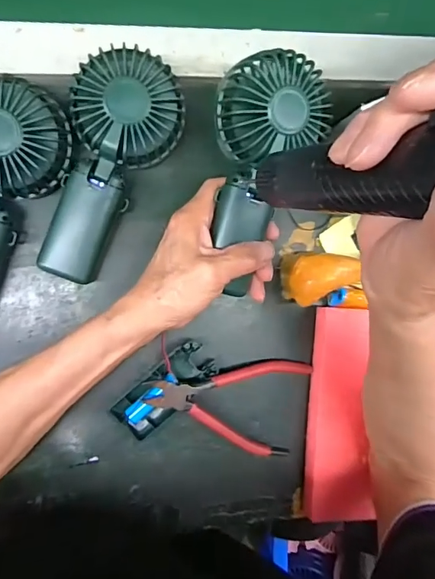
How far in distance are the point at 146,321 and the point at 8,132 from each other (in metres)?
0.164

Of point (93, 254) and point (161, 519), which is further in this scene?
point (161, 519)

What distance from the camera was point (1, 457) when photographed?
12.55 inches

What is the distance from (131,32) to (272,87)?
0.462 feet

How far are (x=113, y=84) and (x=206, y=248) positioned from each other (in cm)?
13.7

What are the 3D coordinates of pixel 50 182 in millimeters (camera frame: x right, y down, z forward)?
(-131, -84, 340)

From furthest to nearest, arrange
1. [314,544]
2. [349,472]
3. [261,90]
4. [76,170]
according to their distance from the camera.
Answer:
[314,544] > [349,472] > [76,170] > [261,90]

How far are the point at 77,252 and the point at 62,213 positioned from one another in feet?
0.105

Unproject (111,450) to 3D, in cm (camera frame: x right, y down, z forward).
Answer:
(-9.3, 14.2, 37.8)

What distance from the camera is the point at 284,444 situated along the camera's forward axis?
0.400 m

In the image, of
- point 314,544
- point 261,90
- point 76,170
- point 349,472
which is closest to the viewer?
point 261,90

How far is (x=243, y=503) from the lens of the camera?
1.306 feet

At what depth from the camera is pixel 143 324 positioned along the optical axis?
0.314 metres

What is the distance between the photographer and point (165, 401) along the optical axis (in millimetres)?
361

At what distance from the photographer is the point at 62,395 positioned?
12.67 inches

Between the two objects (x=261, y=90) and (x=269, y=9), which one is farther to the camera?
(x=269, y=9)

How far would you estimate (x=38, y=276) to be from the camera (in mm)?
358

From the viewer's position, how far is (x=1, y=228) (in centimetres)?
32.9

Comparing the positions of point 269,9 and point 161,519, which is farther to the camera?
point 269,9

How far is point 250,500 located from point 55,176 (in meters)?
0.330

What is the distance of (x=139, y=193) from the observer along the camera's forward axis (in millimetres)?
373

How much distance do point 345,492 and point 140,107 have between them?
0.362 meters

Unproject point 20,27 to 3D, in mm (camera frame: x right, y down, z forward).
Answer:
(-158, -210, 344)
